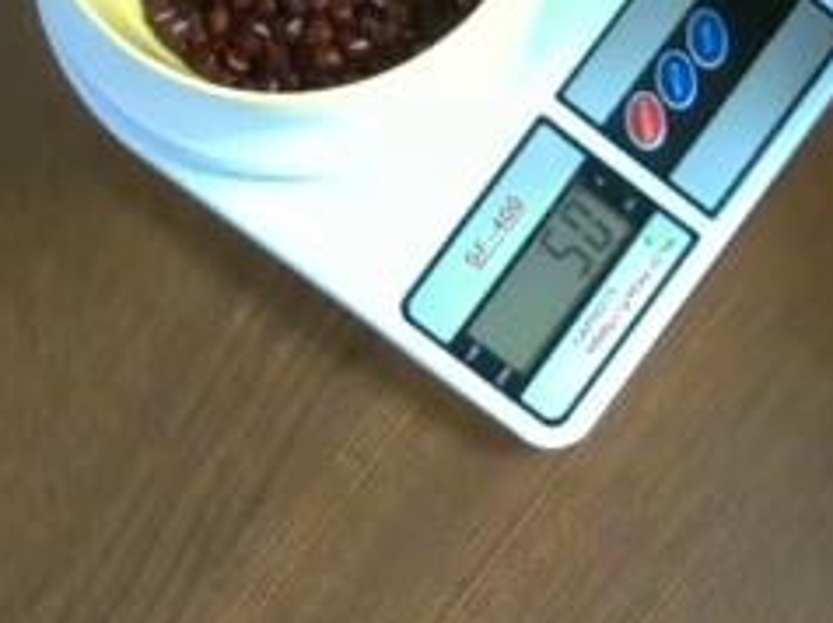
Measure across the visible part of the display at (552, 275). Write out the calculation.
Physical size ≈ 5.1 cm
Opposite edges: (495, 352), (607, 203)
Size in pixels = √((607 - 495)² + (352 - 203)²) = 186 px
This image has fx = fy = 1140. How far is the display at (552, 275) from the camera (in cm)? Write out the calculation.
Depth = focal length × physical size / size in pixels = 1140 × 5.1 / 186 = 31.3 cm
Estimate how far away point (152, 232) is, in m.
0.336
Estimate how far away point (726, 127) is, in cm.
31.4
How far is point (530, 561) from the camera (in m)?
0.326
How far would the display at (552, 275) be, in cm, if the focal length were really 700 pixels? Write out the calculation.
Depth = focal length × physical size / size in pixels = 700 × 5.1 / 186 = 19.2 cm
